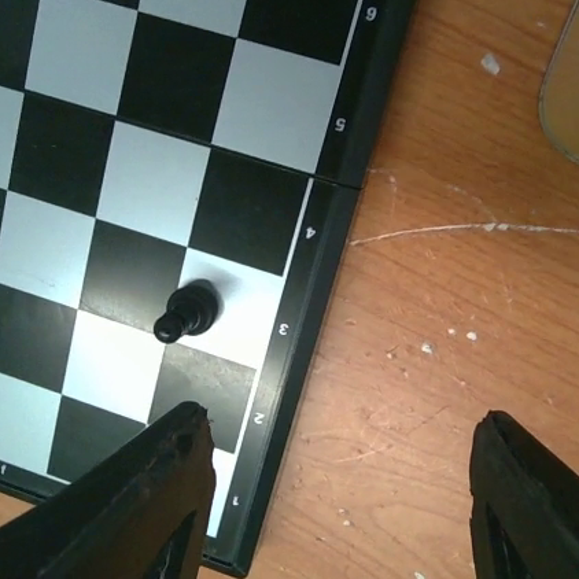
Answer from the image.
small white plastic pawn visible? no
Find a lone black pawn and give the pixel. (187, 312)
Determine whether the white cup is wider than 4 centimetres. no white cup in this image
